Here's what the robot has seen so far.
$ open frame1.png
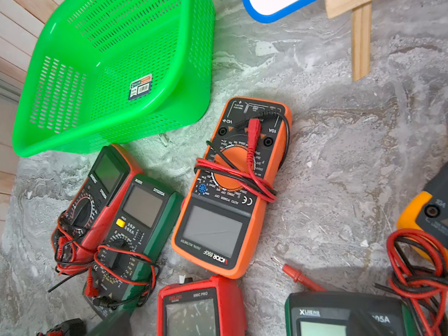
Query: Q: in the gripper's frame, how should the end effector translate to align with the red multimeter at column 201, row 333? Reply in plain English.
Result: Needs 3.5 cm to the left and 11.0 cm down to point at the red multimeter at column 201, row 333.
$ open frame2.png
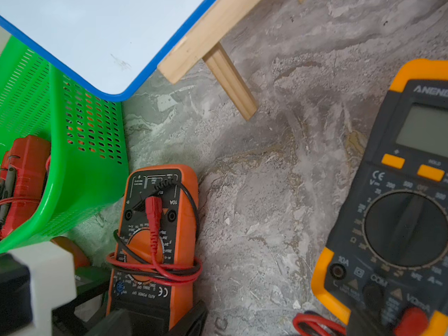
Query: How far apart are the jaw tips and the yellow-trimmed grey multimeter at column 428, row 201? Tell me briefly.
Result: Close to 10.8 cm.
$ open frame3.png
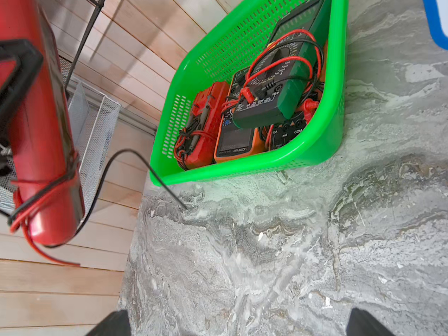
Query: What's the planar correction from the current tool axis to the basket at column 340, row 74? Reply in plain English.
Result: Needs 8.7 cm to the right and 8.1 cm up to point at the basket at column 340, row 74.
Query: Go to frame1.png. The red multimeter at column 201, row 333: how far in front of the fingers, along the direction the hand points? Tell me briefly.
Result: Roughly 7.1 cm ahead of the tips.
